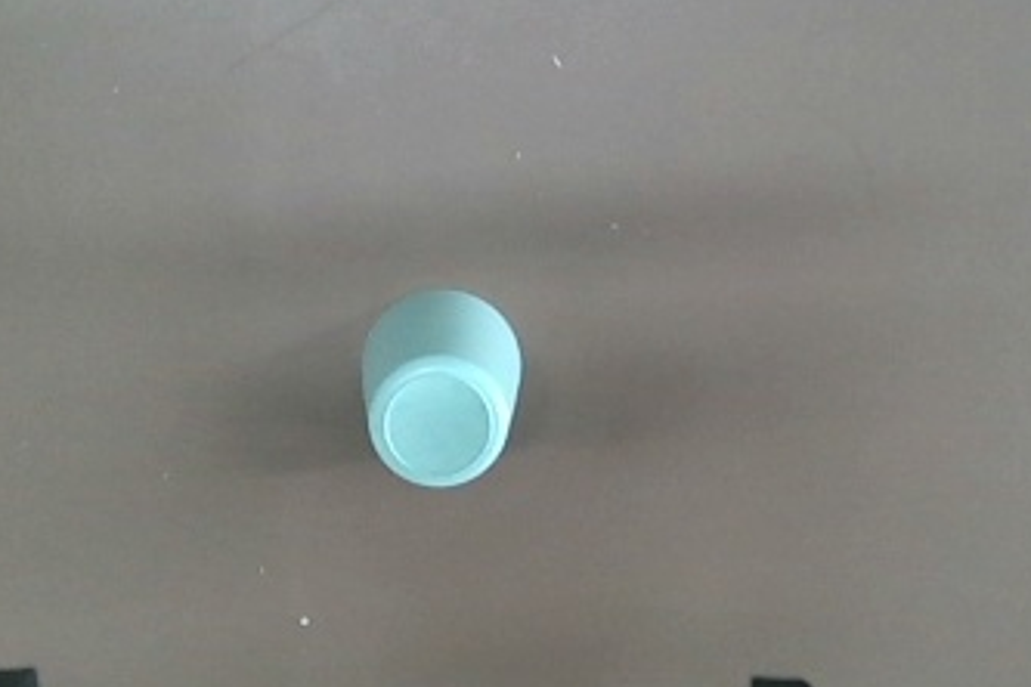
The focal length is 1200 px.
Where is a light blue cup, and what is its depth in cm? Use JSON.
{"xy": [441, 357], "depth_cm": 48.8}
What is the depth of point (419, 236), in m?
0.553
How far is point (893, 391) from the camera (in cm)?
57.3
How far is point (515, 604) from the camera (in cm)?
59.1
